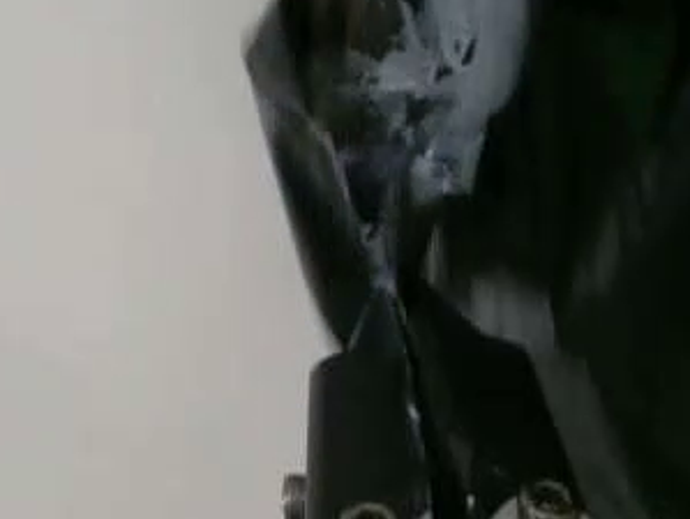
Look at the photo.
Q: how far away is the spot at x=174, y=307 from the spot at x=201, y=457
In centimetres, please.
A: 7.0 centimeters
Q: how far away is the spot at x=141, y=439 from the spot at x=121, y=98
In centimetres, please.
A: 14.9 centimeters
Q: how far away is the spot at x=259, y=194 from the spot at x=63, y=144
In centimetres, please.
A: 9.8 centimeters
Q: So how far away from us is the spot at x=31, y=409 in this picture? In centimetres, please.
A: 42.5 centimeters
